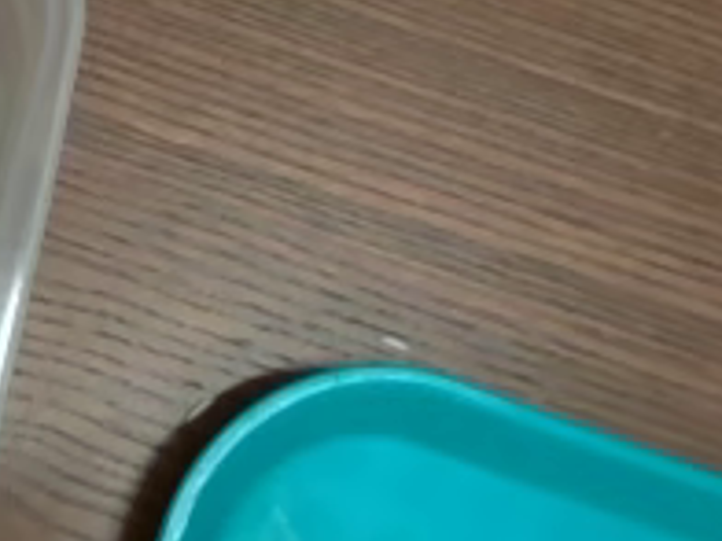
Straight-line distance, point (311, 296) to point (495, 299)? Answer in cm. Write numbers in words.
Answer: four centimetres
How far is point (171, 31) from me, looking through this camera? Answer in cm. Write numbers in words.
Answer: twenty-six centimetres
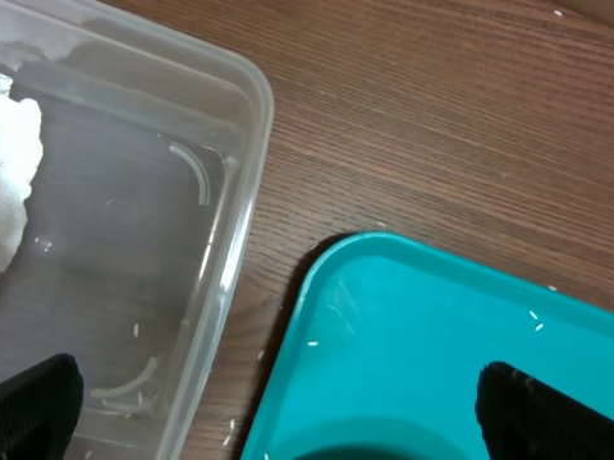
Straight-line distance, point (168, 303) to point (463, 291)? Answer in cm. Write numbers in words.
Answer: eighteen centimetres
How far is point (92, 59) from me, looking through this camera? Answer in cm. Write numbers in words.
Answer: twenty-three centimetres
